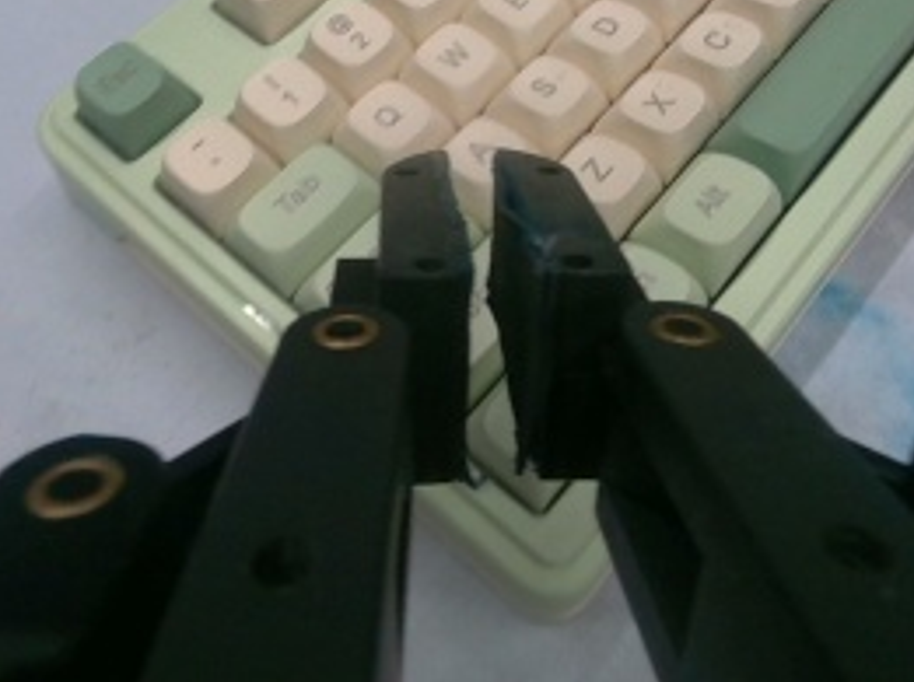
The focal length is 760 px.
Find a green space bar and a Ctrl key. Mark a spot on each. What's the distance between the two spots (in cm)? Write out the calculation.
Green space bar: at (793, 117), depth ~ 13.5 cm
Ctrl key: at (138, 99), depth ~ 14.6 cm
Gap in the image plane ~ 12.1 cm
Depth gap = 14.6 - 13.5 = 1.1 cm
Total distance = sqrt(gap in the image plane**2 + depth gap**2) = sqrt(12.1**2 + 1.1**2) = 12.1 cm
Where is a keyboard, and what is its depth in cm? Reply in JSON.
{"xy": [705, 19], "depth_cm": 14.7}
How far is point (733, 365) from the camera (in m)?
0.072
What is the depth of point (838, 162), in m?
0.137
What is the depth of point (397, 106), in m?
0.144
